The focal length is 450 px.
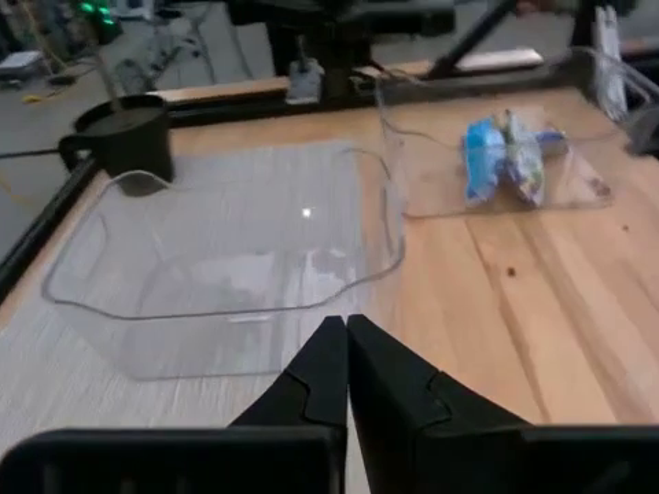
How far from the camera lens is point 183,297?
1.400ft

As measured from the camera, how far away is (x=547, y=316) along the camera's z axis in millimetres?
377

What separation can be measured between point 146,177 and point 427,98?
43.5 centimetres

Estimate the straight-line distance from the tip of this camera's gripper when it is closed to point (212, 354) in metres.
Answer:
0.246

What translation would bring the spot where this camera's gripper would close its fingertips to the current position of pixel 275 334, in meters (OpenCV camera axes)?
(-0.042, 0.042, 0.205)

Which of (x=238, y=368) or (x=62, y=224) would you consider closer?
(x=238, y=368)

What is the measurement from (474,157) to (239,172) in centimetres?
29.7

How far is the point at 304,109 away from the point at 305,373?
2.223ft

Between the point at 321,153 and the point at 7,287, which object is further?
the point at 321,153

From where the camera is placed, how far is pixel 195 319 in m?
0.293

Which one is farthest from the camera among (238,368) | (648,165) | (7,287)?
(648,165)

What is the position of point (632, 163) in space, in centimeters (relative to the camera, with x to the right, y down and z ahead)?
(33.4, -9.2, 51.2)

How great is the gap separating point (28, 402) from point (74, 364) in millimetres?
44

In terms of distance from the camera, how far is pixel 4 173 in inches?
97.46

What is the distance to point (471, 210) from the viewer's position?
0.485m

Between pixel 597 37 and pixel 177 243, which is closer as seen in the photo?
pixel 177 243

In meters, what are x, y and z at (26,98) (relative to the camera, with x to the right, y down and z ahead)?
(-2.423, -1.194, 3.382)

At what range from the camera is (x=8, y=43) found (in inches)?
150.96

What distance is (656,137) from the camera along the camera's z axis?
21.72 inches

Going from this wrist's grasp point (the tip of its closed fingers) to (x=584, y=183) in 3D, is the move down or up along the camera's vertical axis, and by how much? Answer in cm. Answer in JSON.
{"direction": "up", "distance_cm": 8.9}

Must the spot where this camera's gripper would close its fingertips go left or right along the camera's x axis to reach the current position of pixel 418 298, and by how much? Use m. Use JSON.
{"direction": "right", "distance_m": 0.076}

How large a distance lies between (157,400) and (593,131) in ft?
1.964

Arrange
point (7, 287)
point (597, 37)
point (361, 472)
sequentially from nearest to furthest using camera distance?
point (361, 472) < point (7, 287) < point (597, 37)

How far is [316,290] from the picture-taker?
42.0cm

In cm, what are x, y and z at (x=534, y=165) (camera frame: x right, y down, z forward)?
(21.5, -8.6, 48.1)

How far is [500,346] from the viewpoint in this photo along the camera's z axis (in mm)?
359

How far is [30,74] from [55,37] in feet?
1.473
